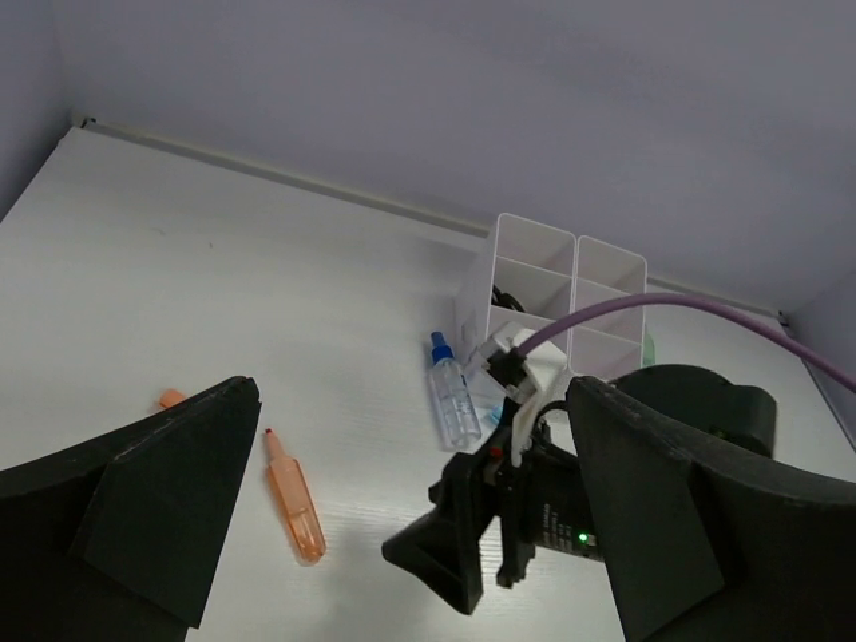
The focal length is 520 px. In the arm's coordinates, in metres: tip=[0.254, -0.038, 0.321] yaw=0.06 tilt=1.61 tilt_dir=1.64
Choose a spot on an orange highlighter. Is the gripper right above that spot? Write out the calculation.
Orange highlighter: at (286, 480)
Going straight down, the gripper lands at: (272, 623)
Error right in the image: about -0.009 m (measured parallel to the ground, though from here the point appears right of the landing spot)
Error up in the image: about 0.099 m
Image right, in the arm's axes = (cos(yaw), sin(yaw)) = (cos(0.06), sin(0.06)) = (0.998, 0.060)
Image up, in the arm's axes = (-sin(yaw), cos(yaw)) = (-0.060, 0.998)
Move = error right * image right + error up * image up = -0.009 * (0.998, 0.060) + 0.099 * (-0.060, 0.998) = (-0.015, 0.098) m
Goal = tip + move = (0.254, -0.038) + (-0.015, 0.098) = (0.239, 0.060) m
Length of the move = sqrt((-0.015)^2 + 0.098^2) = 0.099 m
Lined up (within 0.02 m)? 0.099 >= 0.02, so no
